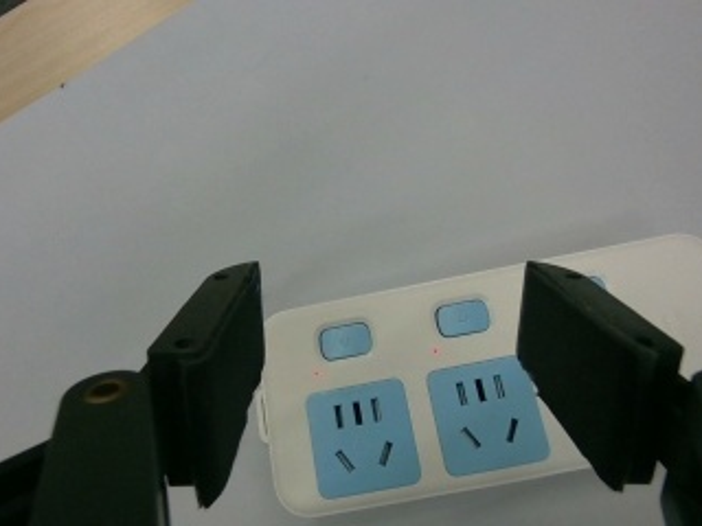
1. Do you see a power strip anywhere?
Yes.
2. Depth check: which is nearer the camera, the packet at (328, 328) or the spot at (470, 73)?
Not in this picture.
